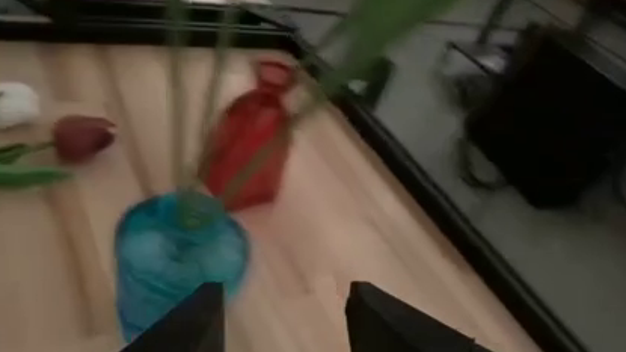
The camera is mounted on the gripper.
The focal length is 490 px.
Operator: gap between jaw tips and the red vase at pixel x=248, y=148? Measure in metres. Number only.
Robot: 0.251
